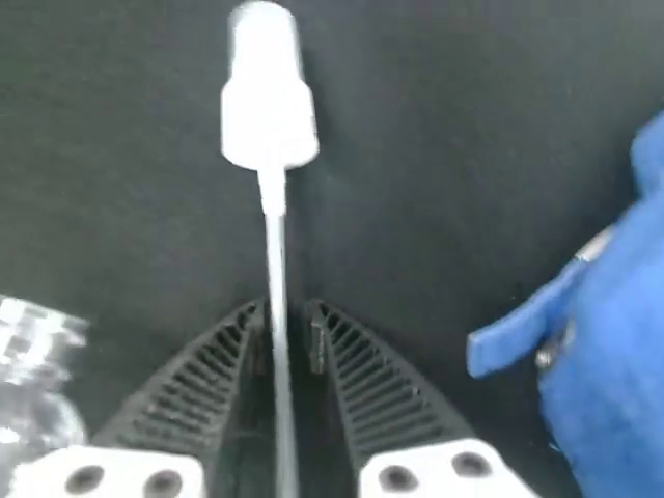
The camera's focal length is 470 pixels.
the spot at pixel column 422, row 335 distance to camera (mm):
134
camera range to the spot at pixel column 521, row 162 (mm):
155
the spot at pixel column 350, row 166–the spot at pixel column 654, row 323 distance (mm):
86
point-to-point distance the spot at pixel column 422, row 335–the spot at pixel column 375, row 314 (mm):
15
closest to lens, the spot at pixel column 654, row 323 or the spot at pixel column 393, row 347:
spot at pixel column 654, row 323
